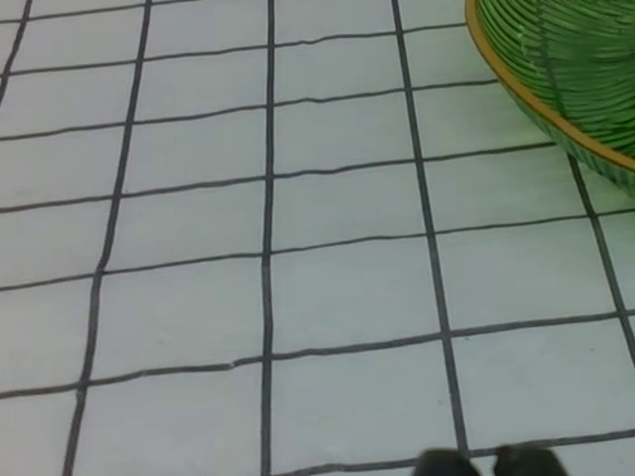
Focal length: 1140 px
Comparing pixel <280, 369> and pixel <431, 150>, the more distant object is pixel <431, 150>.
The green plate at <531, 37> is at a depth of 0.378 m.
The distance of pixel <280, 369> from the green plate at <531, 37> is about 0.153 m.
From the look of it, pixel <233, 448> is 0.280 m from the camera.
Measured point to point, pixel <87, 261> and pixel <349, 272> are 0.078 m apart.
From the look of it, pixel <565, 72> is 0.373 m from the camera.
Measured from the camera, the farther of pixel <349, 272> and pixel <354, 97> is pixel <354, 97>.
The distance from pixel <565, 72> to pixel <354, 97> is 0.072 m.
